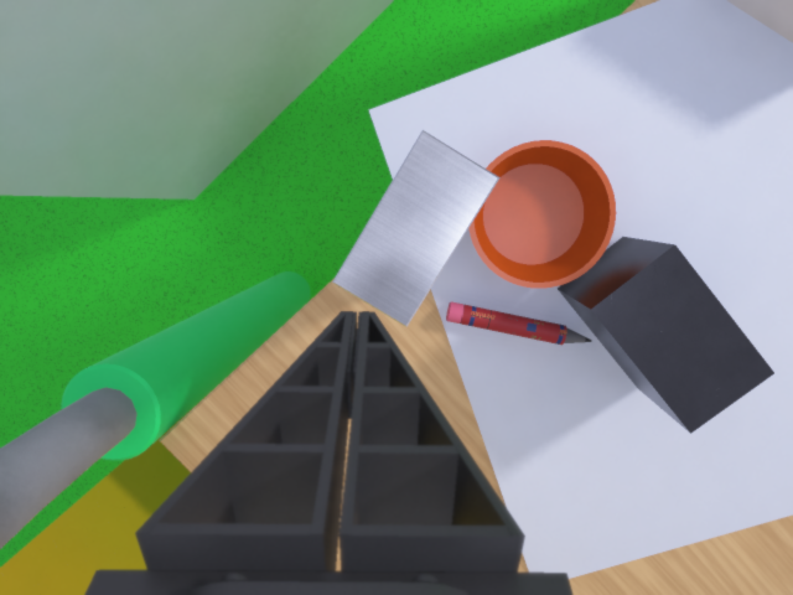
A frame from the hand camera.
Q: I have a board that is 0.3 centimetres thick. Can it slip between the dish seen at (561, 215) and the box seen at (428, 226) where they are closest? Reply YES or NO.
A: YES
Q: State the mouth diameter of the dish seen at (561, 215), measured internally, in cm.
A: 10.4 centimetres
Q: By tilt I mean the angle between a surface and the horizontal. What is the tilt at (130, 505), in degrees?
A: 90 deg
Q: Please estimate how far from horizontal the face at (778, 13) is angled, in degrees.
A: 90 deg
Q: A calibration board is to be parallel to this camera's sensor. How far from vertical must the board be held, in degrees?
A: 80 deg
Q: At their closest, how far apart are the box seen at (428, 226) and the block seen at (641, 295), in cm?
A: 11.2 centimetres
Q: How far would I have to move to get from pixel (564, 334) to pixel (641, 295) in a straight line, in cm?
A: 9.9 centimetres
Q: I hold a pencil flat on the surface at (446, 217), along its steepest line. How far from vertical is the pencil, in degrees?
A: 90 deg
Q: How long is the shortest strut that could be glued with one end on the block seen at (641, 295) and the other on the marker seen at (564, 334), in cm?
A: 0.5 centimetres
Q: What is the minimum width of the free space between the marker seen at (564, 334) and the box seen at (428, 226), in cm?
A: 4.0 centimetres
